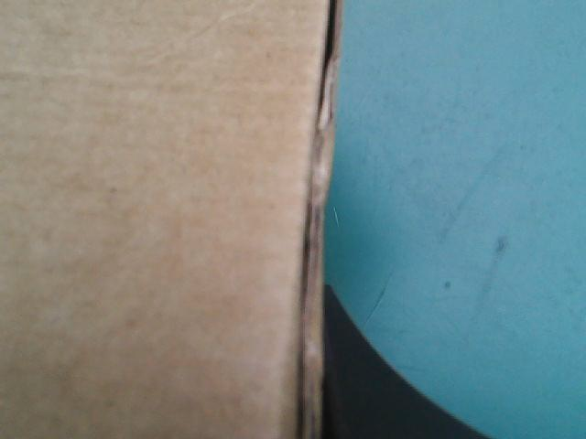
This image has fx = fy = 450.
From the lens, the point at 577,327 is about 25.5cm away.
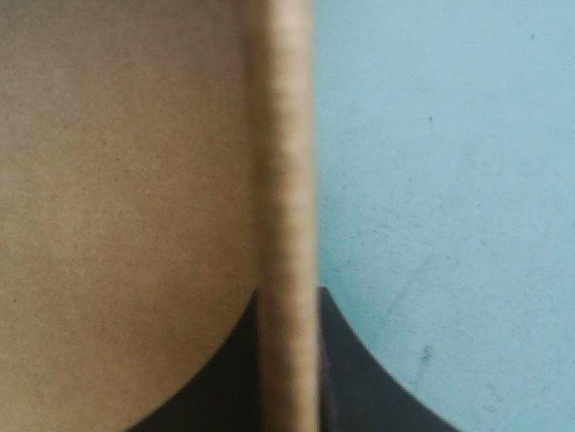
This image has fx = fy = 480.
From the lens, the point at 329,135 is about 31.0cm away.
